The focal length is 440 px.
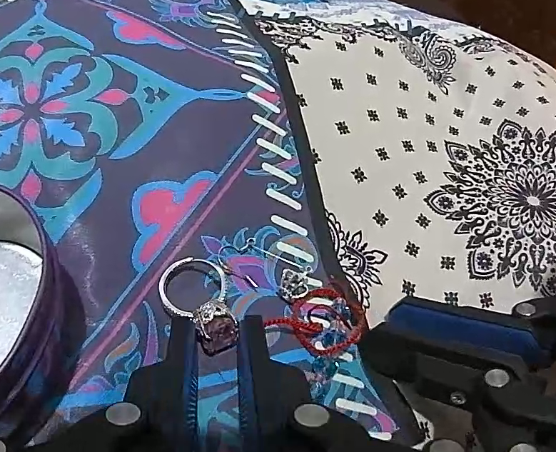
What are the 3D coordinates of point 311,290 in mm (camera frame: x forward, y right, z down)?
(152, 12, 23)

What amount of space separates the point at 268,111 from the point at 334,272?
69 mm

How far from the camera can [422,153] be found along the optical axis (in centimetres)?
20.6

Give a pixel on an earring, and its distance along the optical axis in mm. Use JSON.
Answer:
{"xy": [295, 285], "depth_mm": 151}

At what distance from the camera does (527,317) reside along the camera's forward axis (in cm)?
12.3

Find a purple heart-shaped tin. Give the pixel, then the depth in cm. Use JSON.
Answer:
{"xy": [46, 333], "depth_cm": 8.7}

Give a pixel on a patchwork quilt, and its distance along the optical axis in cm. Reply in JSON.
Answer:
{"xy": [46, 103], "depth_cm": 14.0}

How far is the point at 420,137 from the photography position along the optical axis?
210mm

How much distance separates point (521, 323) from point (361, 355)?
0.054 m

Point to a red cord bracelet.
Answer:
[320, 325]

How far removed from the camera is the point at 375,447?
0.234 feet

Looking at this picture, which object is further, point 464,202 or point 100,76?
point 464,202

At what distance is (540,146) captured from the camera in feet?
0.655

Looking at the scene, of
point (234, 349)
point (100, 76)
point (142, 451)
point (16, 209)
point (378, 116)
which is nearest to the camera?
point (142, 451)

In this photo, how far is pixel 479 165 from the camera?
207 millimetres

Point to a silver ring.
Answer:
(189, 285)

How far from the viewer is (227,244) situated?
0.147 meters

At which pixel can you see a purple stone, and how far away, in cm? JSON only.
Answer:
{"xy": [214, 325], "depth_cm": 12.9}

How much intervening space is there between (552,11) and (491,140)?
176.0 cm

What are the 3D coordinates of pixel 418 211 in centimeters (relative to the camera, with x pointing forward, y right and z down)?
(18.9, 6.3, -0.6)

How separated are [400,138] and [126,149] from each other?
0.127m

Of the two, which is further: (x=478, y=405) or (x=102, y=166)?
(x=102, y=166)

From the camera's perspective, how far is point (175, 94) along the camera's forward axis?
15.8 centimetres
